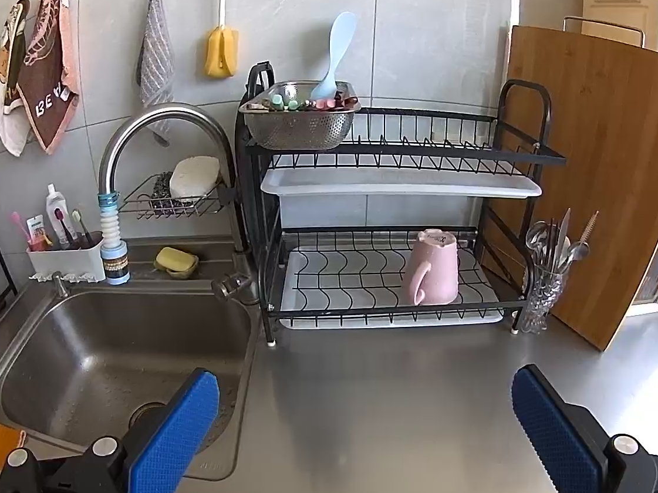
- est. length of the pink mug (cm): 12
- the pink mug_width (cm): 8
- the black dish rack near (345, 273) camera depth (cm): 65
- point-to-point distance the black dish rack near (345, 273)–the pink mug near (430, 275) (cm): 17
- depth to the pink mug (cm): 55
